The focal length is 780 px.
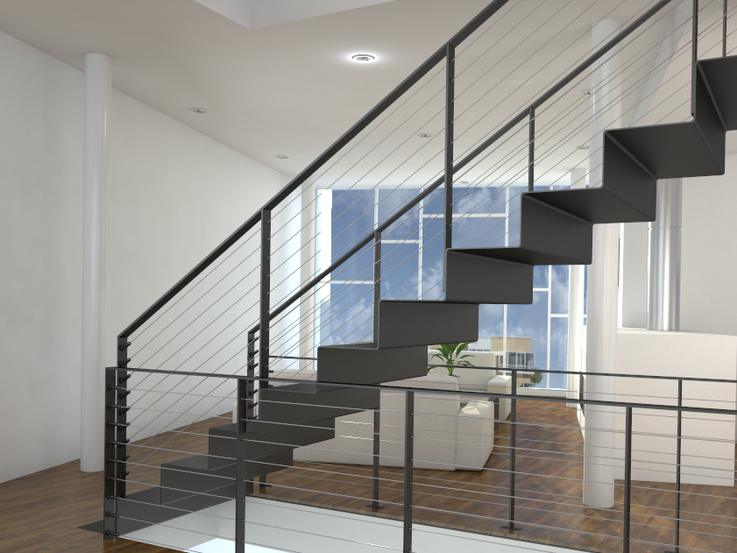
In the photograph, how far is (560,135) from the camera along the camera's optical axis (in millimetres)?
6411

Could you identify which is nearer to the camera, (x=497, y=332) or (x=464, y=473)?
(x=464, y=473)

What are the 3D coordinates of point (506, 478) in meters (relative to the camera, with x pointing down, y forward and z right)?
(1.16, 4.40, 0.79)

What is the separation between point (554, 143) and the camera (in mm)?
6709

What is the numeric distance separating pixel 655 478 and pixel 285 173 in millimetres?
5256

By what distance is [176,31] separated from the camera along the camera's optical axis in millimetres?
4161

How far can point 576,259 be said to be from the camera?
2979 millimetres

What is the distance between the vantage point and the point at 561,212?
2.78 metres

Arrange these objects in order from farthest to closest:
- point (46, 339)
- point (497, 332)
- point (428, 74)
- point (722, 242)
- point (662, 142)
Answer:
point (497, 332) > point (722, 242) > point (428, 74) > point (46, 339) > point (662, 142)

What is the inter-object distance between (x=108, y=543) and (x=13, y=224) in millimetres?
1996

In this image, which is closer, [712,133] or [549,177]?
[712,133]

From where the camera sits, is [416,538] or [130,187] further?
[130,187]

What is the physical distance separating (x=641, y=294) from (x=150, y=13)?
431 centimetres

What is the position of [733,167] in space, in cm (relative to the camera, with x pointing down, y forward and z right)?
(-83, 601, 281)

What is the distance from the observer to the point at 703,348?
437 centimetres

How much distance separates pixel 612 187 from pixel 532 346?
6.72 meters

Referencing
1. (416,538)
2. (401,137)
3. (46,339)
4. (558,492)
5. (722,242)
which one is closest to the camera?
(416,538)

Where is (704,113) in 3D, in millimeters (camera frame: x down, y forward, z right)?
(-486, 2349, 1004)

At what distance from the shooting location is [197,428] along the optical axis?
240 inches

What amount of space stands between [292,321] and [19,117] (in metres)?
4.79

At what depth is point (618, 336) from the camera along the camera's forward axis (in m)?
4.47

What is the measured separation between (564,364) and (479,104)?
425 cm

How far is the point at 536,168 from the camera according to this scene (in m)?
7.91
